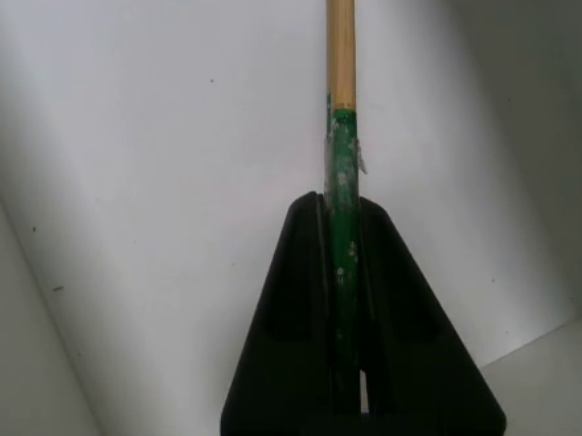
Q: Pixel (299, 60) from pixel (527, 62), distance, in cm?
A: 12.2cm
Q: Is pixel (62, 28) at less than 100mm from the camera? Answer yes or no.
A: no
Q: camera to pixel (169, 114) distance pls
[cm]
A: 20.5cm
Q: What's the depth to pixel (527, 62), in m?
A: 0.227m
